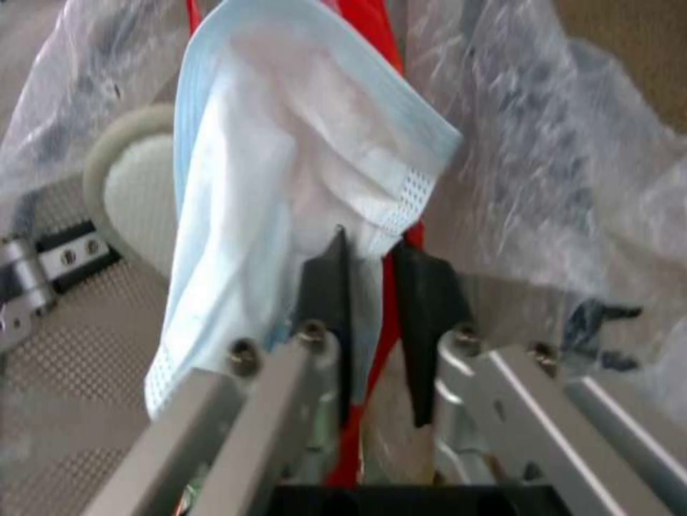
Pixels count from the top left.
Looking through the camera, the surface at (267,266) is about 11.9cm away.
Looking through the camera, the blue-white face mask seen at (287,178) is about 12.3cm away.
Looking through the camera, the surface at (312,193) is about 12.5cm away.
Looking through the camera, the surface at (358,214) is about 12.3cm away.
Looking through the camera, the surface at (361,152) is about 12.2cm away.
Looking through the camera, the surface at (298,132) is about 12.4cm away.
